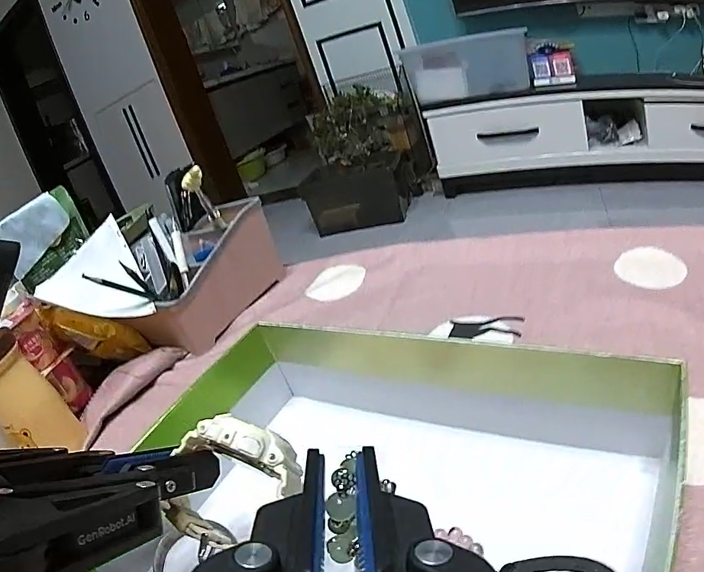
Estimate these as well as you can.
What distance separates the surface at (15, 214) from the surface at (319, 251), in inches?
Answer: 51.8 in.
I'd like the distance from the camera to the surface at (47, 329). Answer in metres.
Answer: 0.436 m.
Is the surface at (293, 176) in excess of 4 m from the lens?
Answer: No.
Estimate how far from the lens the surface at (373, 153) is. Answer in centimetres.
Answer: 191.5 cm.
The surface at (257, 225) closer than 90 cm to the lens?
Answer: Yes.
